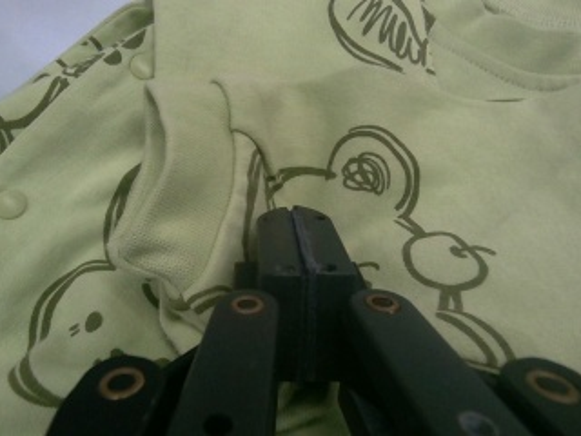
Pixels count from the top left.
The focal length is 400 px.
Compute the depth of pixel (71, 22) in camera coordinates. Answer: 16.5 cm.
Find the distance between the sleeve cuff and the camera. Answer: 8.6 cm.
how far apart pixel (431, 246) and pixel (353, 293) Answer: 3.3 cm.
